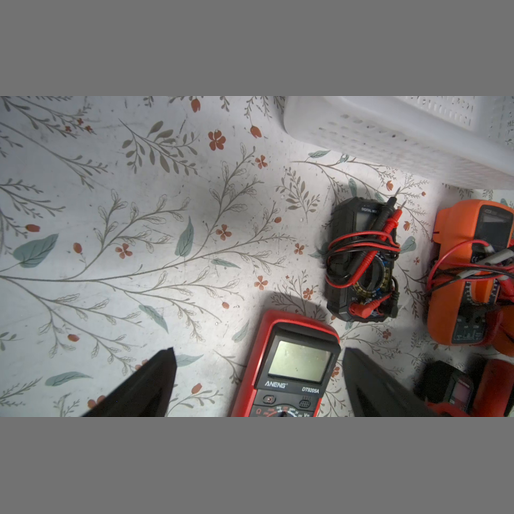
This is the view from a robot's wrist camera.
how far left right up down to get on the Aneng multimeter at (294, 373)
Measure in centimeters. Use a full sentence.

The in-plane displacement between the gripper axis and the Aneng multimeter at (294, 373) amounts to 3.8 cm right and 9.0 cm down.

